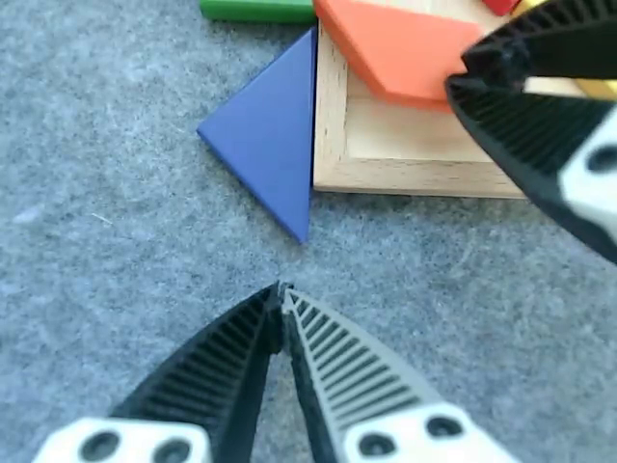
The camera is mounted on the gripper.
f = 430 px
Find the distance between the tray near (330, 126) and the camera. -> The camera is 12.9 cm from the tray near (330, 126).
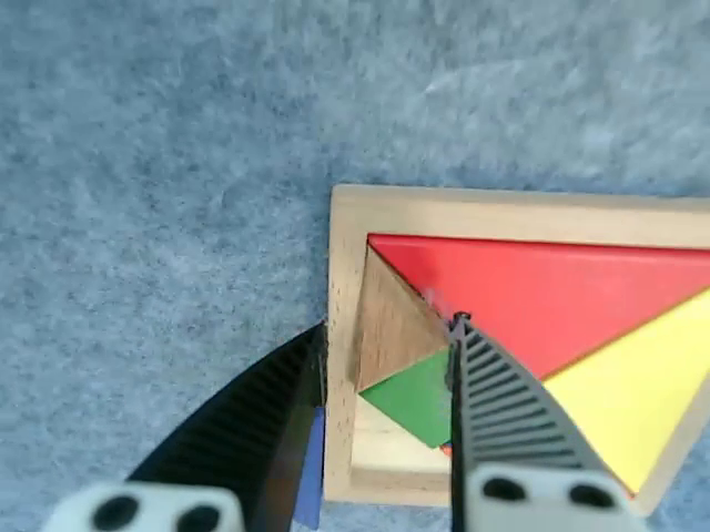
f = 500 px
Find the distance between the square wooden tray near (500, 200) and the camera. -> The camera is 12.0 cm from the square wooden tray near (500, 200).
